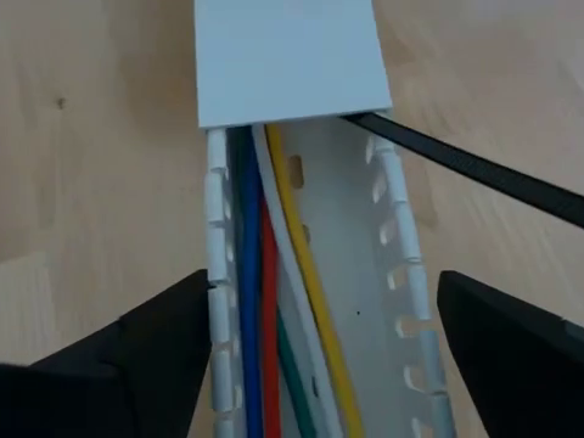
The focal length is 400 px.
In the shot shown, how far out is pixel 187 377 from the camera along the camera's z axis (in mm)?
85

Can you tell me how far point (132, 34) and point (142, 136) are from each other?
51 millimetres

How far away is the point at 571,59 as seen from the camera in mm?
164

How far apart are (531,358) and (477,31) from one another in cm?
14.8

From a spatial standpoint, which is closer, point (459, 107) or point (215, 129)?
point (215, 129)

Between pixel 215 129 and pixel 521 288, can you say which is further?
pixel 521 288

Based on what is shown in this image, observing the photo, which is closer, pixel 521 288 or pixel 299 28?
pixel 299 28

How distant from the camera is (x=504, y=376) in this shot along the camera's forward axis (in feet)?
0.26

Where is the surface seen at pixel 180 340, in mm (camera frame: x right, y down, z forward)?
(-23, 25, 80)

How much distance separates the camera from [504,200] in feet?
0.48

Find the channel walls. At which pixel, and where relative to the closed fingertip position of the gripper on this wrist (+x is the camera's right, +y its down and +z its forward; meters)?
(399, 243), offset (0.018, -0.013, -0.007)

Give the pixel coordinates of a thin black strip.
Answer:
[501,181]

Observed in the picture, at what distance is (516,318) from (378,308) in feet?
0.19

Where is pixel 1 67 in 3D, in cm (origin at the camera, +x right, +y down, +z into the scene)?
(-12.7, -6.6, 17.1)

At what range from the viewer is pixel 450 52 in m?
0.17

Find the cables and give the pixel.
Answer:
(269, 304)

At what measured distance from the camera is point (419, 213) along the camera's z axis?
0.475 ft

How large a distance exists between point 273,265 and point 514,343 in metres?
0.07

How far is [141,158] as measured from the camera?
6.14 inches

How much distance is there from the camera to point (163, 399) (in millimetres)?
73
